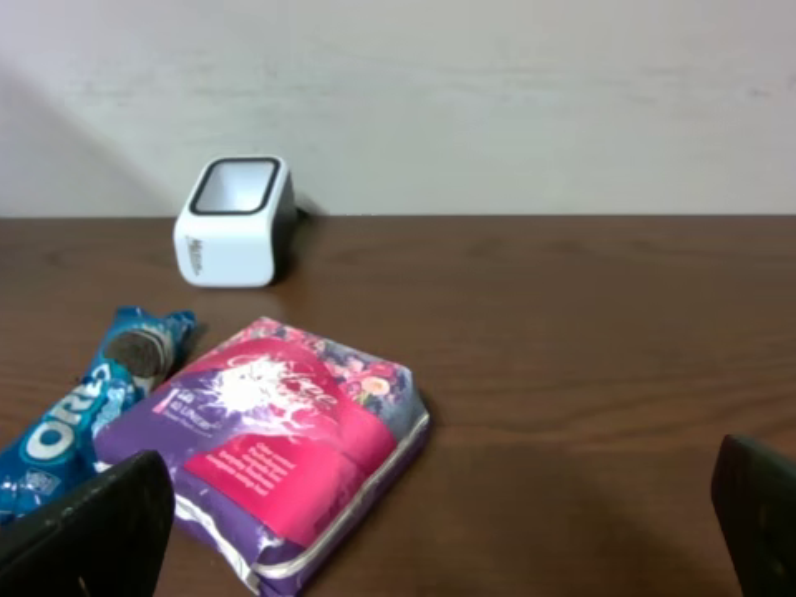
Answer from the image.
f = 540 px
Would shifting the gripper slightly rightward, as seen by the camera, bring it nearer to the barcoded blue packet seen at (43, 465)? no
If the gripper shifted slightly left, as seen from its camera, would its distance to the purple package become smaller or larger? smaller
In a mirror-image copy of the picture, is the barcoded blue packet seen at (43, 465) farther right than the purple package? yes
